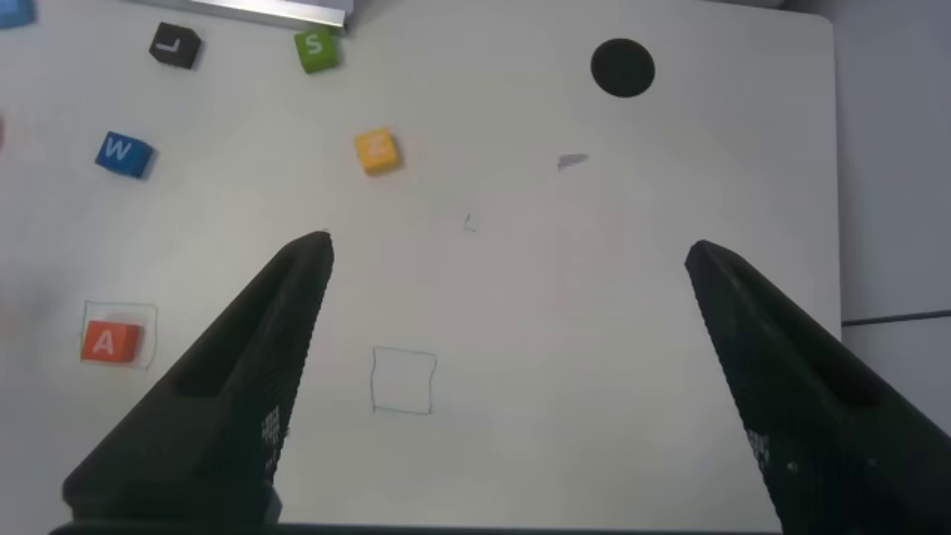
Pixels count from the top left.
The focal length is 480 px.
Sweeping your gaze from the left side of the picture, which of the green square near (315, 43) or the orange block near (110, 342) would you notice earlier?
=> The orange block.
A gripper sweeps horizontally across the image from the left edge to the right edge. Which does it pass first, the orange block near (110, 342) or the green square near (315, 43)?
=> The orange block.
